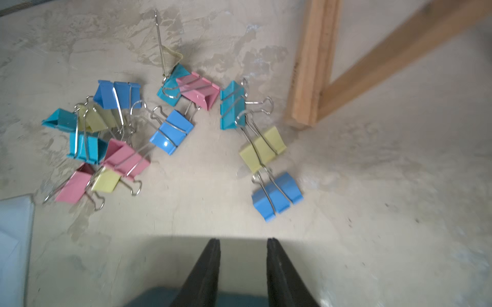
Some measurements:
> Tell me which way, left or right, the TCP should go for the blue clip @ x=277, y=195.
right
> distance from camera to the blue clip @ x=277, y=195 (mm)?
195 mm
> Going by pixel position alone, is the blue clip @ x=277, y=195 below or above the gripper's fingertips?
above
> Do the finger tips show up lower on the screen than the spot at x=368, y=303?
no
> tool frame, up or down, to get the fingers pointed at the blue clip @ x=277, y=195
down
